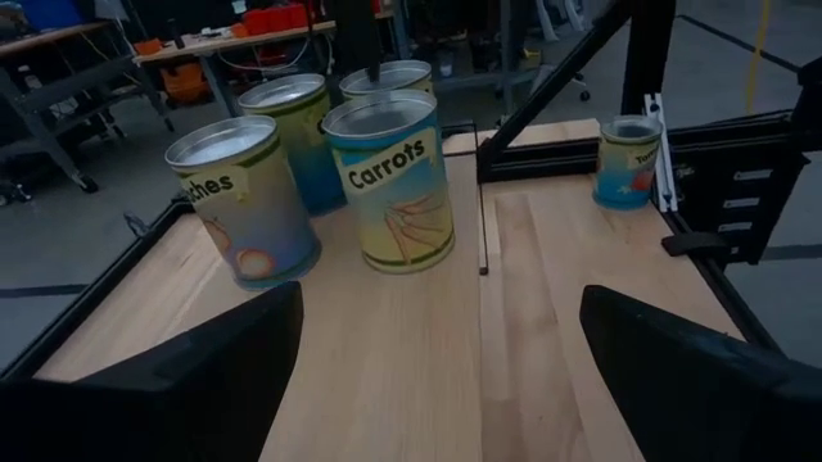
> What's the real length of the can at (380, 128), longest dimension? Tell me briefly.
Roughly 11.6cm.
